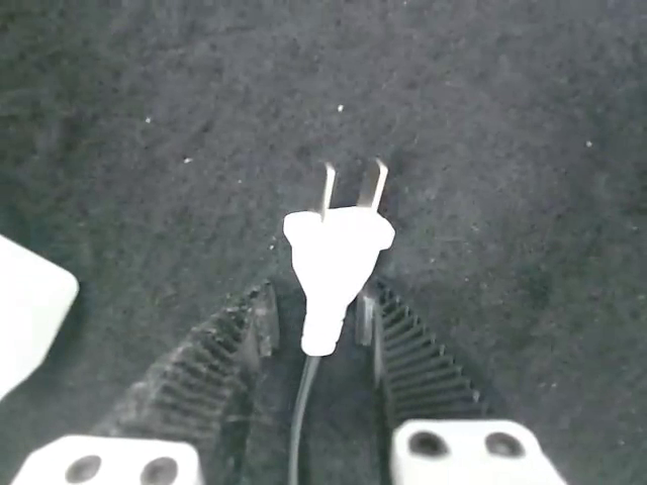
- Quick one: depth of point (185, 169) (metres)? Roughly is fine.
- Maybe 0.11 metres.
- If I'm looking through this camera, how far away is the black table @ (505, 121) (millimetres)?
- 112 millimetres or so.
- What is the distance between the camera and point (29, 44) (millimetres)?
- That's 102 millimetres.
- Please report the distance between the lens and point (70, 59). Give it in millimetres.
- Roughly 103 millimetres from the viewpoint.
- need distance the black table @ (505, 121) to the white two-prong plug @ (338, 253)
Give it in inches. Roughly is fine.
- Approximately 2 inches.
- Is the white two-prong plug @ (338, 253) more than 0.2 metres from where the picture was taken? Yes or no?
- no
